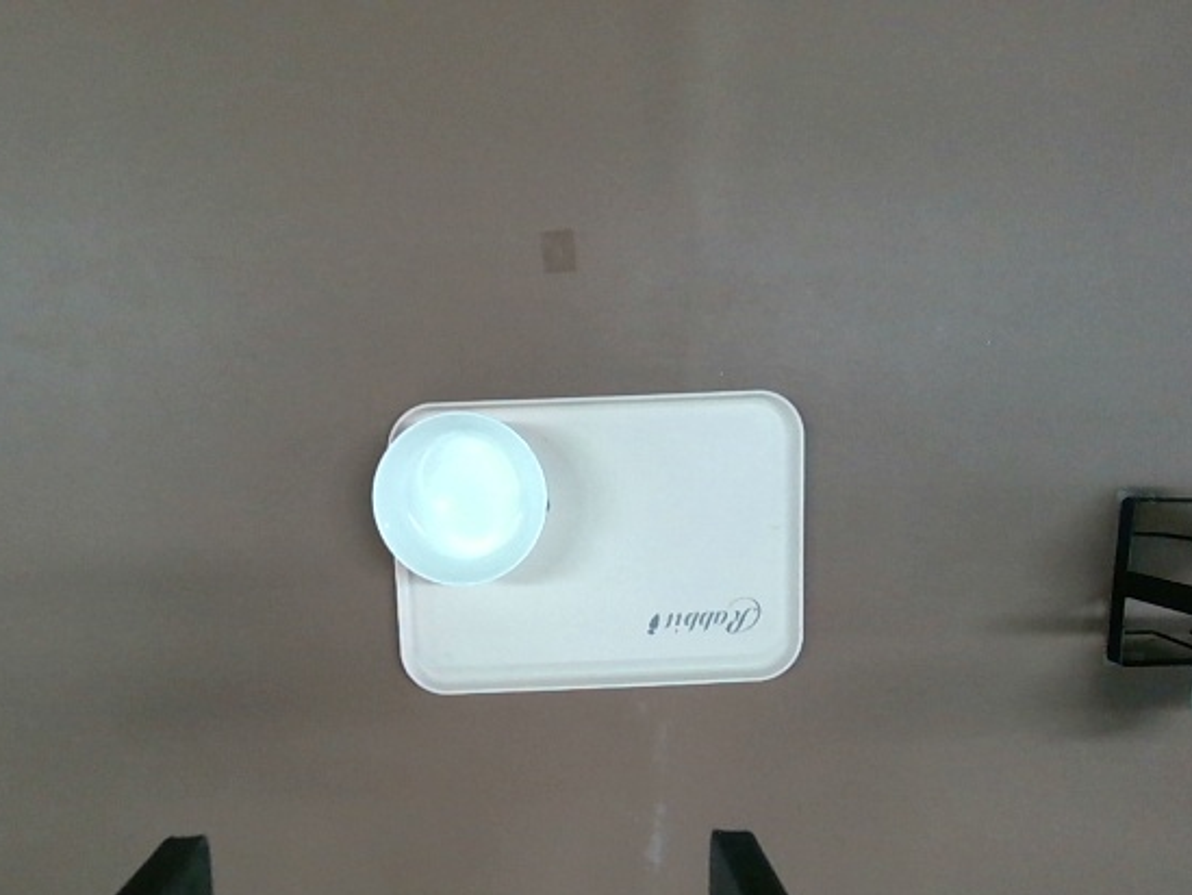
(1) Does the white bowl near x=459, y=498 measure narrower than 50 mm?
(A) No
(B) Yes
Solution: (A) No
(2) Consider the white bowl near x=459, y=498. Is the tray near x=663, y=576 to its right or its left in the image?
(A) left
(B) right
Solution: (B) right
